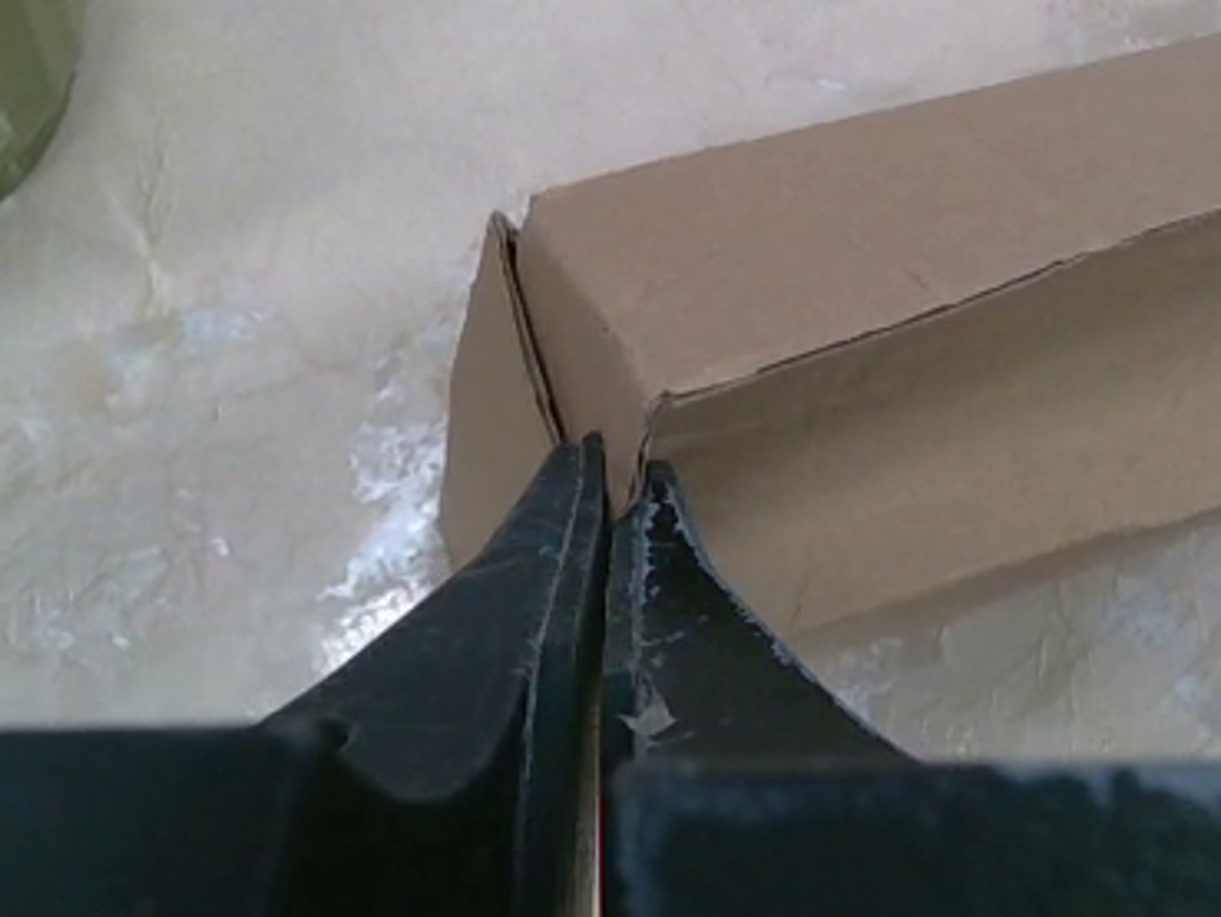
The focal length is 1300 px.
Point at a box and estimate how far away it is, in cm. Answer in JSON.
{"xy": [858, 319], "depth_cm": 13.8}
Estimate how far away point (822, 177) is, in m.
0.162
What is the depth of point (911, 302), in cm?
14.2
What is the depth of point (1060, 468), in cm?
17.5
